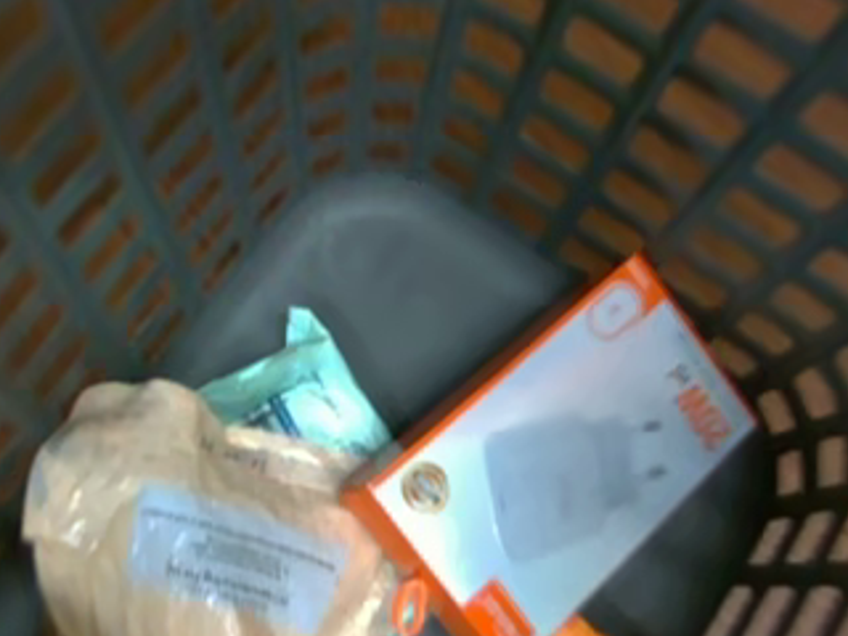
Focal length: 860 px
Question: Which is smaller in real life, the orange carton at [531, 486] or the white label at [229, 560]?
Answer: the white label

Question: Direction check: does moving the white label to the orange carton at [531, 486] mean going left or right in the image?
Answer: right

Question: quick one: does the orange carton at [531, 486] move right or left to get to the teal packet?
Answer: left

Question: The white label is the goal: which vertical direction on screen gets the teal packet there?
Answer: down

